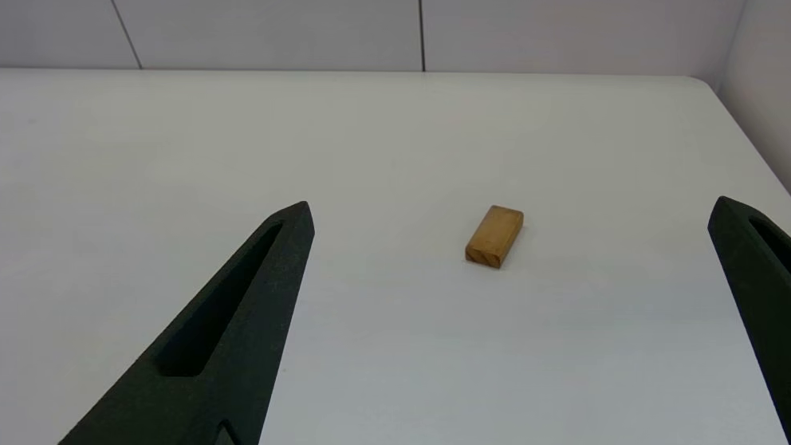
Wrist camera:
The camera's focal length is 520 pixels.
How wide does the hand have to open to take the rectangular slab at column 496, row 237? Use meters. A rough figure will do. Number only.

0.03

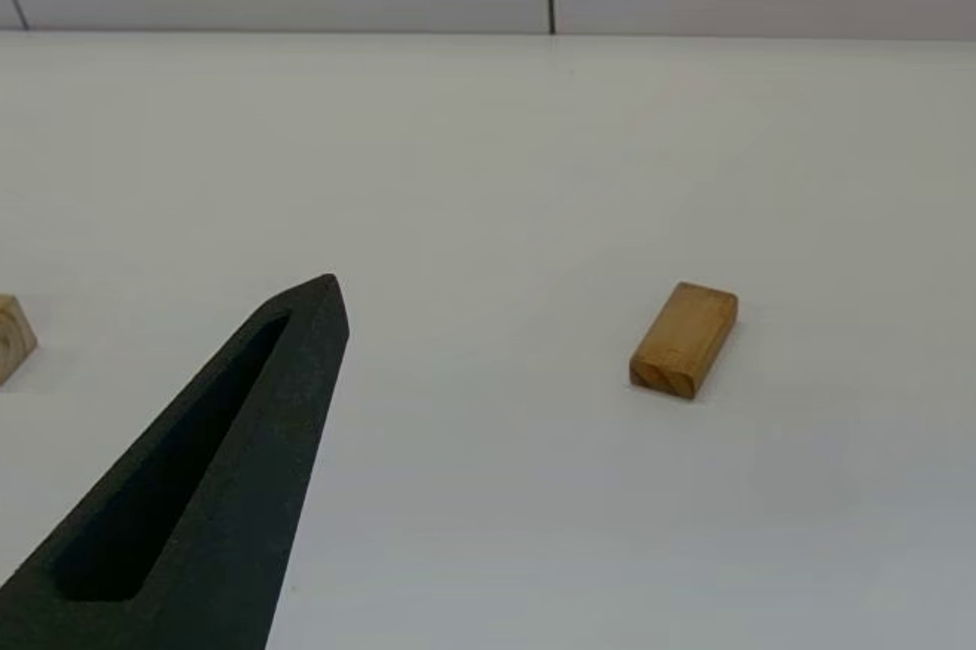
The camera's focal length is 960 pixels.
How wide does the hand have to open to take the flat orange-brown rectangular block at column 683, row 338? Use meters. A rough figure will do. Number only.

0.03

